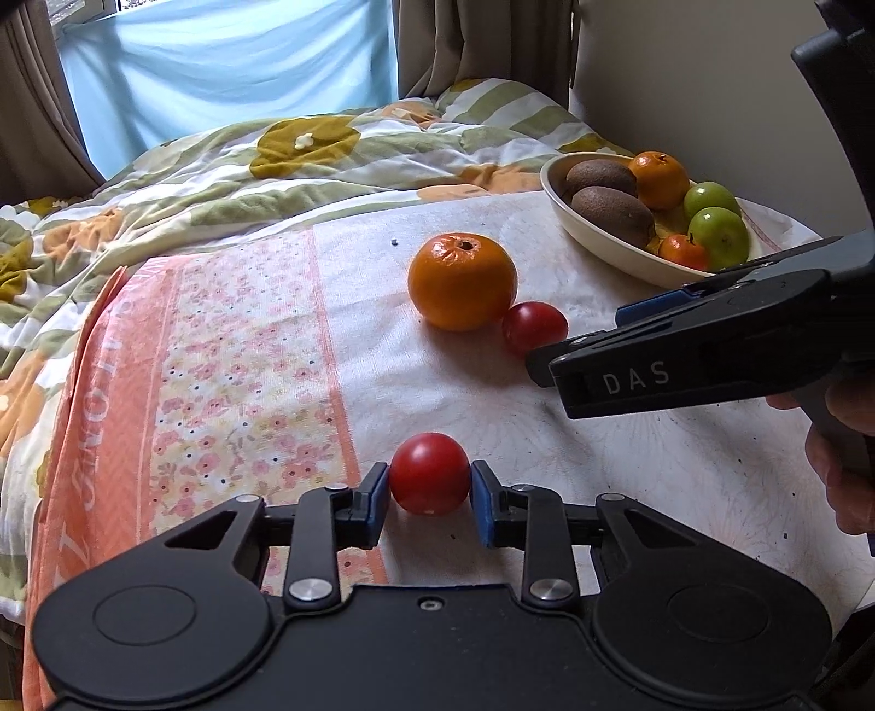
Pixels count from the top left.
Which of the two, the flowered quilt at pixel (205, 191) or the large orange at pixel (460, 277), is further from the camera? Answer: My answer is the flowered quilt.
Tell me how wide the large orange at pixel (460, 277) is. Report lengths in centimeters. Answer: 5.6 cm wide.
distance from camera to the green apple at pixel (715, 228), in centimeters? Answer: 22.1 cm or so.
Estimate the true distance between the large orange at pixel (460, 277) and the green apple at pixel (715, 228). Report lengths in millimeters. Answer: approx 197 mm
